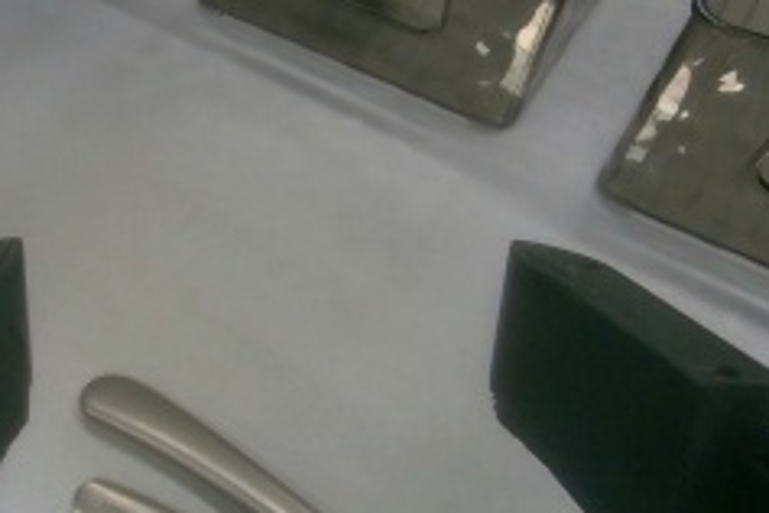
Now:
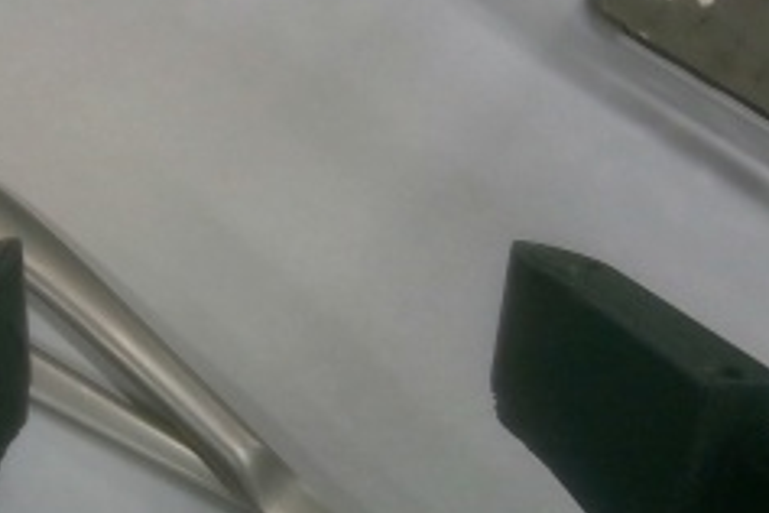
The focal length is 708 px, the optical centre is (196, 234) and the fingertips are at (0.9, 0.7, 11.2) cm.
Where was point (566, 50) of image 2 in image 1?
[590, 228]
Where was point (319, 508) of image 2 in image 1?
out of view
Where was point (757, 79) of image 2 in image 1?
[753, 239]
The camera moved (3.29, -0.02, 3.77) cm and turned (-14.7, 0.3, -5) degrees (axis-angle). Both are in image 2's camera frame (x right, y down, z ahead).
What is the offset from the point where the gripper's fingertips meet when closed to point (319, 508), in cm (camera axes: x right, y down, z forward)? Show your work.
Match in image 1: out of view, so can't triangulate
Depth by eye ≈ 14.9 cm
Right of the camera = (x - centre x) * depth / focal length = (319 - 196) * 14.9 / 708 = 2.6 cm
Down from the camera = (y - centre y) * depth / focal length = (508 - 234) * 14.9 / 708 = 5.8 cm
Offset = (right, down, depth) - fingertips = (2.6, 5.8, 14.9) - (0.9, 0.7, 11.2) = (1.7, 5.1, 3.7) cm
Between the fingers? no
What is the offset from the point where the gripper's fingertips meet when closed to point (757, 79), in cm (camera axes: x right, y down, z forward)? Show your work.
Match in image 1: (753, 239)
Lens distortion: small, but the point shifts too little to triangulate reliably
Depth by eye ≈ 17.7 cm
Right of the camera ≈ 14.2 cm
Down from the camera ≈ -3.9 cm
Offset = (right, down, depth) - fingertips = (14.2, -3.9, 17.7) - (0.9, 0.7, 11.2) = (13.3, -4.6, 6.5) cm
Between the fingers? no
